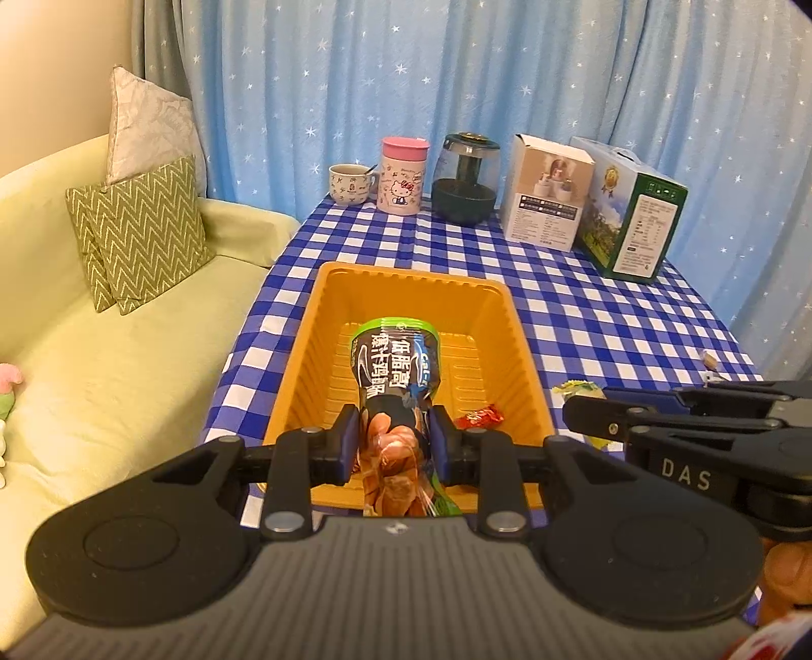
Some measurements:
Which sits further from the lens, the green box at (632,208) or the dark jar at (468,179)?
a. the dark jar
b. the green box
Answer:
a
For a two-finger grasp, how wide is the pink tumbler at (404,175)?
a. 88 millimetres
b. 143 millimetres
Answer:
a
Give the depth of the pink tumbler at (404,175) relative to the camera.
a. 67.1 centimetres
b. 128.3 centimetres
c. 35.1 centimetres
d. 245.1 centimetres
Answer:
a
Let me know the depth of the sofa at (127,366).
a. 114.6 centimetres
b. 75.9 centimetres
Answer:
b
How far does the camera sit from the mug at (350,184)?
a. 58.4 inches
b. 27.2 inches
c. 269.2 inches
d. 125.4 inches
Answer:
b
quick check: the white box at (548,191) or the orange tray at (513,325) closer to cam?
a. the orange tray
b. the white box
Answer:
a
